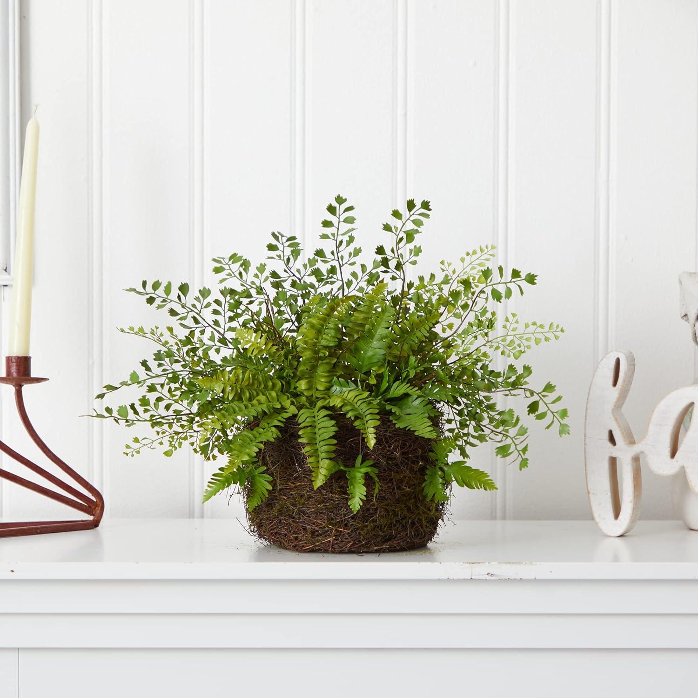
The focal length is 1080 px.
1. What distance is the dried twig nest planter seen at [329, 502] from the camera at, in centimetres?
The dried twig nest planter seen at [329, 502] appears at a camera distance of 106.0 cm.
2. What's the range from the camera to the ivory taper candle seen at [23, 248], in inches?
Looking through the camera, the ivory taper candle seen at [23, 248] is about 46.7 in away.
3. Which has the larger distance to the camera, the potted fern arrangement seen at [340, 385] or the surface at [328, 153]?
Between the surface at [328, 153] and the potted fern arrangement seen at [340, 385], the one that lies farther from the camera is the surface at [328, 153].
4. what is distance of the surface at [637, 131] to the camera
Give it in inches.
In this image, the depth of the surface at [637, 131] is roughly 54.5 in.
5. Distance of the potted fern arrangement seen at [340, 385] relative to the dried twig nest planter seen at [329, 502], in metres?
Between the dried twig nest planter seen at [329, 502] and the potted fern arrangement seen at [340, 385], the distance is 0.118 m.
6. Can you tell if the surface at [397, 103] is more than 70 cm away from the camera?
yes
